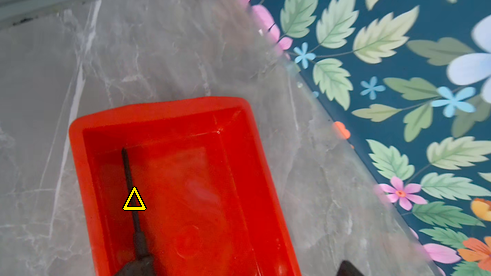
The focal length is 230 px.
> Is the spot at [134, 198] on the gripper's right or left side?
Left.
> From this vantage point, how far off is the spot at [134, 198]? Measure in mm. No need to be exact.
About 186 millimetres.
